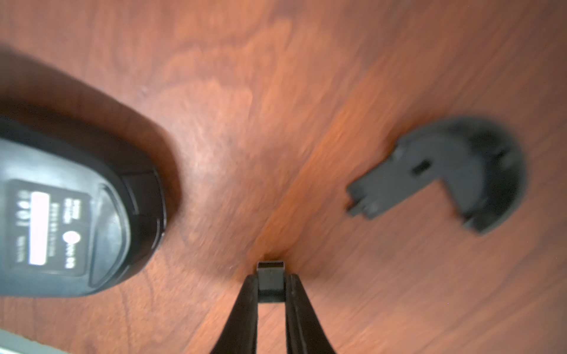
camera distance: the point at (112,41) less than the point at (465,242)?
Yes
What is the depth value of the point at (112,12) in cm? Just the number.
6.2
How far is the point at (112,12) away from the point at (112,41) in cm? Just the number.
0.8
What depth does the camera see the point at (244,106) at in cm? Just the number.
7.2
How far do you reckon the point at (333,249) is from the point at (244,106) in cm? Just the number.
7.0
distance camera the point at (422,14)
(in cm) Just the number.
6.3
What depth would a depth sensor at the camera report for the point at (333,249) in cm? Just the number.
9.2
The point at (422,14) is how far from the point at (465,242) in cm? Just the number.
9.1
